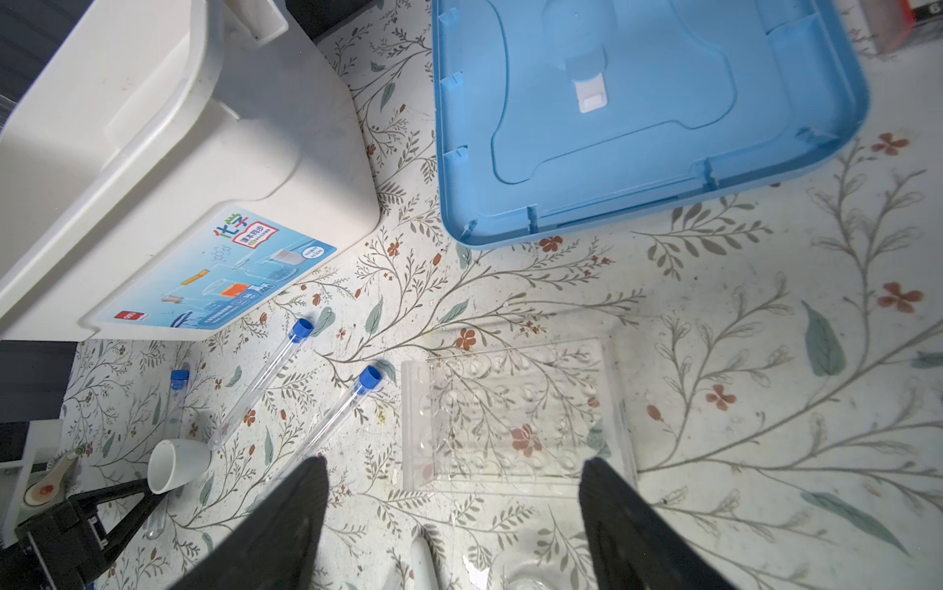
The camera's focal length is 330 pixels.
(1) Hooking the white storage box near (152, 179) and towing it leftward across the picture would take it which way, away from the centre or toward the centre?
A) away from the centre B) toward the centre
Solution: A) away from the centre
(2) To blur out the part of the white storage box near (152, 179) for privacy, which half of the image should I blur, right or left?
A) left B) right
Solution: A) left
